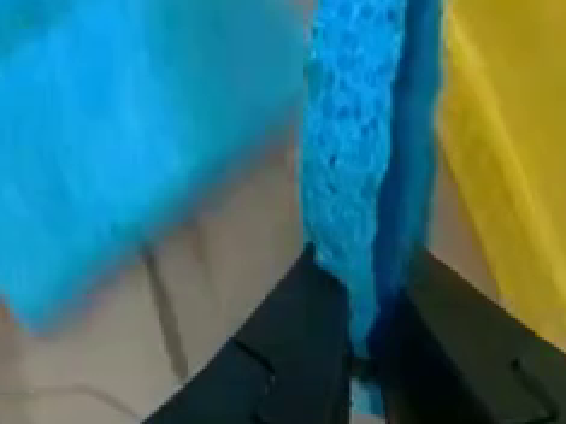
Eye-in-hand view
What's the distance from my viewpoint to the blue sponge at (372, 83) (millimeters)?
Roughly 82 millimeters.

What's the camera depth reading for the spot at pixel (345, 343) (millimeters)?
Roughly 78 millimeters.

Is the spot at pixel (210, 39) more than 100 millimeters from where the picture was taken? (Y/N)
Y.

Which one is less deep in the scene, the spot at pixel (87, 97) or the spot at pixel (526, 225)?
The spot at pixel (526, 225).

